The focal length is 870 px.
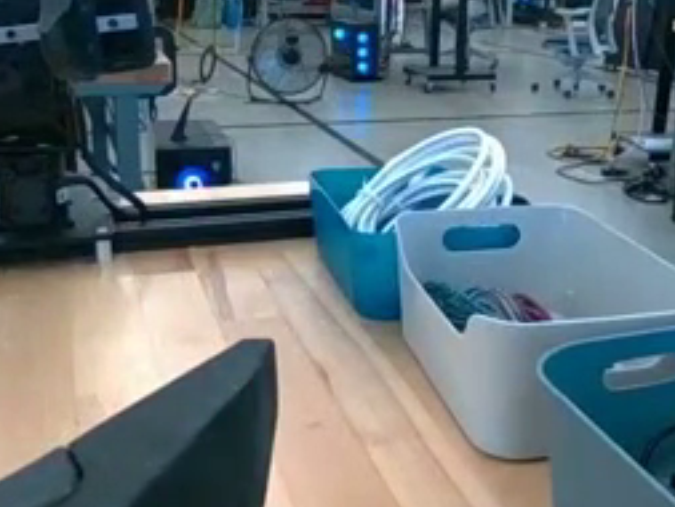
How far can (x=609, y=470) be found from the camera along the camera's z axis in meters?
0.317

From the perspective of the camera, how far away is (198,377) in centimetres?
9.4

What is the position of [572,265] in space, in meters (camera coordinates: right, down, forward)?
(0.166, 0.008, 0.599)

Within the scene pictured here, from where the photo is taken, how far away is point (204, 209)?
82.1cm

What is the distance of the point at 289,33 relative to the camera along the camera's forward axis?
5.064 metres

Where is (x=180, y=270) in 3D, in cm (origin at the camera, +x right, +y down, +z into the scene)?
(-12.5, 1.3, 71.6)

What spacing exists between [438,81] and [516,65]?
20.61 inches

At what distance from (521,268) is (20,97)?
1.320 feet

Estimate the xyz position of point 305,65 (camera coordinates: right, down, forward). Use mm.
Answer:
(-183, -1136, 5246)

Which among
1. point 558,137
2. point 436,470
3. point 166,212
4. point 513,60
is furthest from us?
point 513,60

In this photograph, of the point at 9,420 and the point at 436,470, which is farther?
the point at 9,420

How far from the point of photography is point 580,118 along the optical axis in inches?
211.65

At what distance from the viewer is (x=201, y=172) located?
2820 mm

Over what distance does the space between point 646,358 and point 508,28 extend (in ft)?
17.768

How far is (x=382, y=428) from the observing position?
0.482 m

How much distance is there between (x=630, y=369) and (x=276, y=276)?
1.162 feet

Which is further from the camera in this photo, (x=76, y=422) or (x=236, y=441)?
(x=76, y=422)

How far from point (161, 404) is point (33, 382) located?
1.569 ft

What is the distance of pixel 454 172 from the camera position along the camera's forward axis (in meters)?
0.653

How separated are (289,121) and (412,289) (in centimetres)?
404.8

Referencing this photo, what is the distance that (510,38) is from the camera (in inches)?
218.04

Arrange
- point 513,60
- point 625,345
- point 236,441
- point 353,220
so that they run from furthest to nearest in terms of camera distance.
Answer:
point 513,60, point 353,220, point 625,345, point 236,441

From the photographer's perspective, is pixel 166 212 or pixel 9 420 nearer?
pixel 9 420
